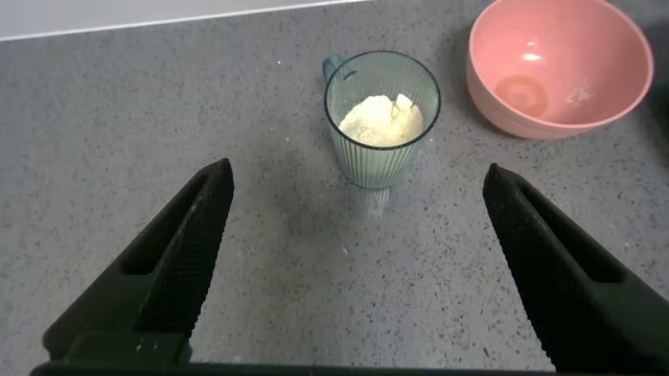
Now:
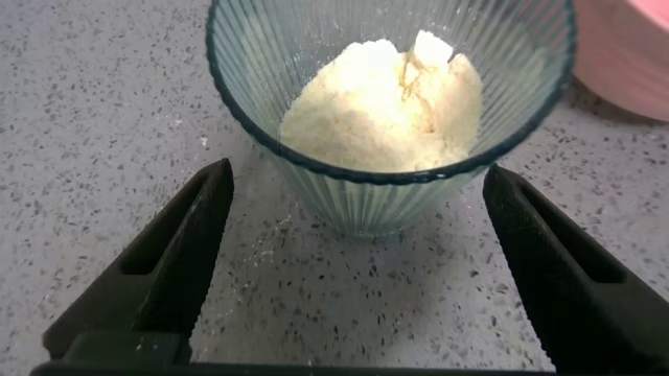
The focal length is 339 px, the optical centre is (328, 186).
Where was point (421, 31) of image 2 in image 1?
[400, 94]
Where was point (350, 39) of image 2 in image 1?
[368, 95]
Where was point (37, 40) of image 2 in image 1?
[189, 79]
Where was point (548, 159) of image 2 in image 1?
[468, 154]
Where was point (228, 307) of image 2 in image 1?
[302, 221]
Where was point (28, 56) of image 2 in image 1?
[185, 88]
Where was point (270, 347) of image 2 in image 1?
[323, 239]
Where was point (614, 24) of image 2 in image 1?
[483, 93]
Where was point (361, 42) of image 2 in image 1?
[373, 96]
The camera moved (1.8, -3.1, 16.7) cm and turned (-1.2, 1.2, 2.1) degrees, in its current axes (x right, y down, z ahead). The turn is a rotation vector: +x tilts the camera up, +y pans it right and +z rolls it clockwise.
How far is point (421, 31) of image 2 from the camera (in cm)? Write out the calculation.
Same point in image 1: (400, 94)
Lens distortion: small
With the camera's turn undone = (400, 94) rotated by (1.2, -1.2, -2.1) degrees = (389, 84)
Parallax in y = 84 - 31 = 53 px
Pixels from centre = 84 - 186 = -102 px
Depth = (focal length · move down - pixels from centre · move ahead) / parallax = (339 · (-3.1) - (-102) · 16.7) / 53 = (-1050.9 - (-1703.4)) / 53 = 652.5 / 53 = 12.3 cm
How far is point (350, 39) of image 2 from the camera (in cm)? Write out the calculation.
Same point in image 1: (368, 95)
Lens distortion: small
With the camera's turn undone = (368, 95) rotated by (1.2, -1.2, -2.1) degrees = (358, 86)
Parallax in y = 86 - 39 = 47 px
Pixels from centre = 86 - 186 = -100 px
Depth = (focal length · move down - pixels from centre · move ahead) / parallax = (339 · (-3.1) - (-100) · 16.7) / 47 = (-1050.9 - (-1670)) / 47 = 619.1 / 47 = 13.2 cm
